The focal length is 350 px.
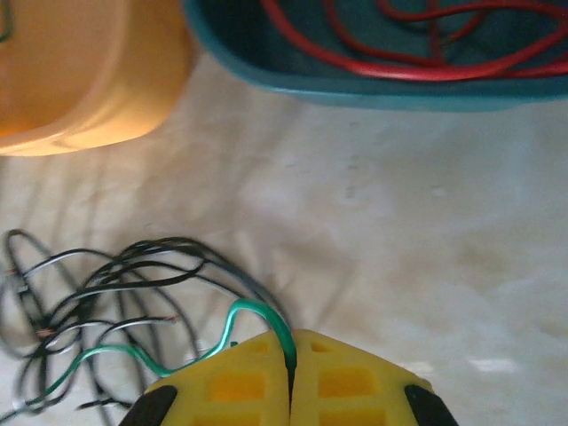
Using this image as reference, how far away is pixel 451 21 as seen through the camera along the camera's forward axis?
15.5 centimetres

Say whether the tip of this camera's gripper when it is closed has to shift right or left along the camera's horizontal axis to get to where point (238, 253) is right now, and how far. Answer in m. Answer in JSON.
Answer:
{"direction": "left", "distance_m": 0.026}

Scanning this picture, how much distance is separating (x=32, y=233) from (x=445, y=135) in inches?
10.10

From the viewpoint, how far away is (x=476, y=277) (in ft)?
0.522

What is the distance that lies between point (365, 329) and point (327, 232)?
0.052 metres

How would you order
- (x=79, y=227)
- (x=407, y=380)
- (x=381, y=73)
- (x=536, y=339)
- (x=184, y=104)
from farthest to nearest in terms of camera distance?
(x=79, y=227) > (x=184, y=104) > (x=536, y=339) > (x=381, y=73) > (x=407, y=380)

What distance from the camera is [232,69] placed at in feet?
0.384

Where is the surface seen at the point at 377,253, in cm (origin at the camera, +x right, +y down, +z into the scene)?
(4.6, 1.8, 17.1)

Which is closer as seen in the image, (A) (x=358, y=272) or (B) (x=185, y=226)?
(A) (x=358, y=272)

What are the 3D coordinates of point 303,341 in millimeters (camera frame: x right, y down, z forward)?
(5, 29, 82)

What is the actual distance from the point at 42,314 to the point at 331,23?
250 mm

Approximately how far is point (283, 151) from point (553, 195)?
0.406 ft

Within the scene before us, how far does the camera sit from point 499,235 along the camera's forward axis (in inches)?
6.14

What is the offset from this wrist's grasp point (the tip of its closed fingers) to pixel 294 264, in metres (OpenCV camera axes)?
(0.005, -0.010, 0.089)

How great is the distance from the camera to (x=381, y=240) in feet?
0.558

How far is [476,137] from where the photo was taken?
157 mm

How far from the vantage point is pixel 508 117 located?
15.3 centimetres

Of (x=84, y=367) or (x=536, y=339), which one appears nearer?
(x=536, y=339)

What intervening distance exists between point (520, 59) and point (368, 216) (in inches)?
3.55

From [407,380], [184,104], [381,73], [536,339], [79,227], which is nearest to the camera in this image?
[407,380]

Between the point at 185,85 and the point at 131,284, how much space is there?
0.382 feet

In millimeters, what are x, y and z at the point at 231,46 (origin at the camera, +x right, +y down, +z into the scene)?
(-19, -61, 125)

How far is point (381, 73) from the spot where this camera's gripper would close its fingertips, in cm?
8.3

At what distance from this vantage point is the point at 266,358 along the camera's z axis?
7.4cm

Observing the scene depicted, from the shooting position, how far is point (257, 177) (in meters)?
0.186

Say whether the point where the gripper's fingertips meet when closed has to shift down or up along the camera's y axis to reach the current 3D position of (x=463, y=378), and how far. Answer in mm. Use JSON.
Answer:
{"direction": "down", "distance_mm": 41}

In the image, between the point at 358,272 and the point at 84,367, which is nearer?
the point at 358,272
